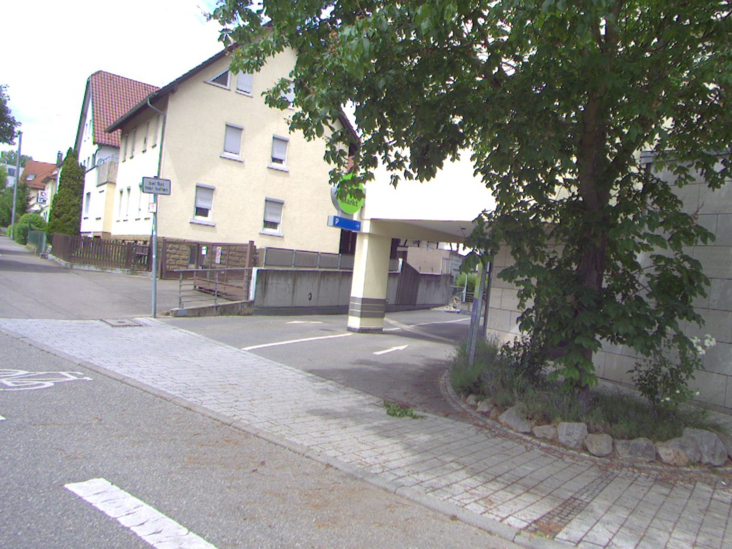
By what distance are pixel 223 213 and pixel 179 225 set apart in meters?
2.04

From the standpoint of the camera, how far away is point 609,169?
5.36 m

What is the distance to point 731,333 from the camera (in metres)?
8.14

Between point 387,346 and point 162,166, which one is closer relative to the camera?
point 387,346

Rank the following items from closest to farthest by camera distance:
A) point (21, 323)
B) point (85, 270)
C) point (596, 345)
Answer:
point (596, 345)
point (21, 323)
point (85, 270)

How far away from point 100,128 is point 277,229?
19.4 metres

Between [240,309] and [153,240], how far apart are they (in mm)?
11386

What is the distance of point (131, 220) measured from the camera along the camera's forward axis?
28193 millimetres

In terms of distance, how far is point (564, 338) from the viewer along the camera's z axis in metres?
5.95

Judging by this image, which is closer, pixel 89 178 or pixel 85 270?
pixel 85 270

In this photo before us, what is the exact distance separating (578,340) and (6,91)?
21506 mm

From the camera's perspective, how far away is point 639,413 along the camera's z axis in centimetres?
662

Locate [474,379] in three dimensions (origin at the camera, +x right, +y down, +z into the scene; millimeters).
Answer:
(1476, 1370, 7117)

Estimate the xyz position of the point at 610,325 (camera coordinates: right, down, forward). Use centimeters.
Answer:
(272, 55, 573)

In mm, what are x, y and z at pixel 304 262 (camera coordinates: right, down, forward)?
(-1947, -381, 17552)

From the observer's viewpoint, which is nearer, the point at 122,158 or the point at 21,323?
the point at 21,323

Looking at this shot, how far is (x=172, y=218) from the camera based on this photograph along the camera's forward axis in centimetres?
2434

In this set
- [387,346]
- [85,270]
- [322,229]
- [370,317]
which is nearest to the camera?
[387,346]

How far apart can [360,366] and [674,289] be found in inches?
204

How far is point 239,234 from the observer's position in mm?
26039

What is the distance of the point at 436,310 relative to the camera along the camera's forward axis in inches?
1176

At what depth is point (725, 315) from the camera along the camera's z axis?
27.0 ft

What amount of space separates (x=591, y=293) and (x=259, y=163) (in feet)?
73.7
